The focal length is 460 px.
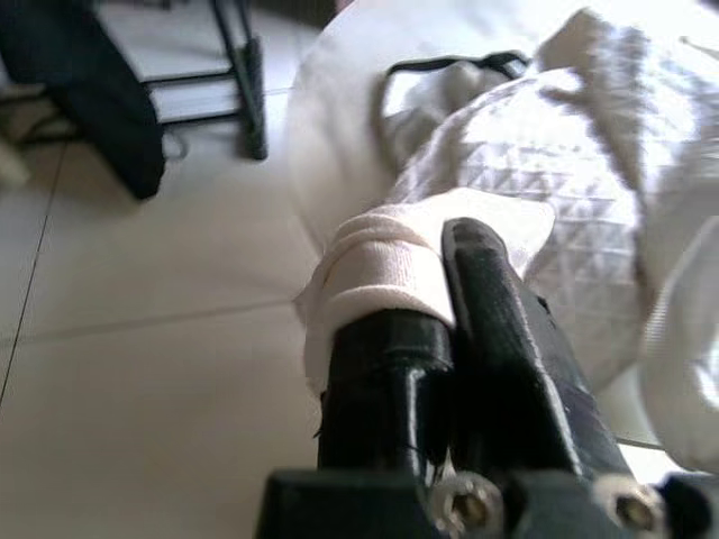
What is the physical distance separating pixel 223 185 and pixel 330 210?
0.65m

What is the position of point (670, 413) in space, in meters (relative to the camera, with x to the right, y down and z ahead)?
(0.125, 0.061, 0.185)

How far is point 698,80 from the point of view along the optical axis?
23.8cm

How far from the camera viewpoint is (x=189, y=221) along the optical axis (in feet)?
2.85

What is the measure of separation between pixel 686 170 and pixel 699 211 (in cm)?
2.6

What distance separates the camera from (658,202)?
0.21 metres

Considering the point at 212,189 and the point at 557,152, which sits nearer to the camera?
the point at 557,152

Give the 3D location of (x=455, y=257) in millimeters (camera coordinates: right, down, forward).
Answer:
(14, -1, 71)

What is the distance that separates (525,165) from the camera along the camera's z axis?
23.8 centimetres

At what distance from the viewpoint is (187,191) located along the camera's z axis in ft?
2.96

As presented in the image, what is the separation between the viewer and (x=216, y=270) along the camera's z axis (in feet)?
2.72

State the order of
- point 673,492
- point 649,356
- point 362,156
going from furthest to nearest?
1. point 362,156
2. point 649,356
3. point 673,492

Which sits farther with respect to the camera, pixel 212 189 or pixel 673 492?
pixel 212 189

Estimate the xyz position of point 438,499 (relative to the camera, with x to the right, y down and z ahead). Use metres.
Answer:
(0.011, 0.034, 0.066)

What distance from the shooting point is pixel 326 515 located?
2.49 inches

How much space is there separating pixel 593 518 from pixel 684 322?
0.500ft

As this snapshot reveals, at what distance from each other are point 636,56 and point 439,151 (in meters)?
0.11

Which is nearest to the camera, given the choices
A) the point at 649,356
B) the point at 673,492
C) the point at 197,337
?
the point at 673,492

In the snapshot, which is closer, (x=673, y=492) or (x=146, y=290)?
(x=673, y=492)

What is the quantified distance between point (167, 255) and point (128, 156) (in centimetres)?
19.4

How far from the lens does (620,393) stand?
21.9 centimetres

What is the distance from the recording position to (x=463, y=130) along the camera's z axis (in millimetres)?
260

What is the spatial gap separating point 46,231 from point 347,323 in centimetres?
101.8
